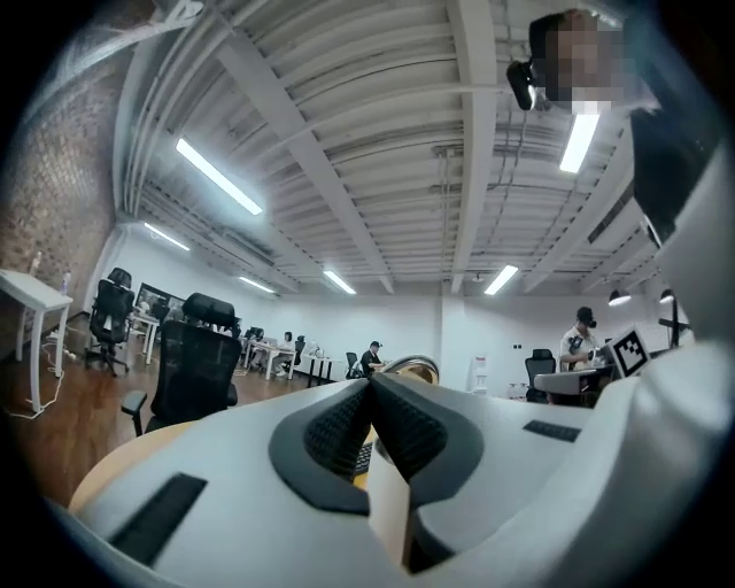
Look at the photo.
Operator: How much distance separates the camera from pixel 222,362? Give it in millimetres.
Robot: Depth: 830 mm.
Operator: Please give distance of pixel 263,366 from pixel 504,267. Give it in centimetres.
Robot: Around 543.7 cm, point to point.
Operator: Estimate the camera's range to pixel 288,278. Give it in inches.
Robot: Depth: 177.4 in.
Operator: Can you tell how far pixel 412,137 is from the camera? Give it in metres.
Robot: 1.289 m from the camera.
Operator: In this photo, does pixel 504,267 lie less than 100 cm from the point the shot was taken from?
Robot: nope
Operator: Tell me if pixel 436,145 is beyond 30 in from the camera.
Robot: yep
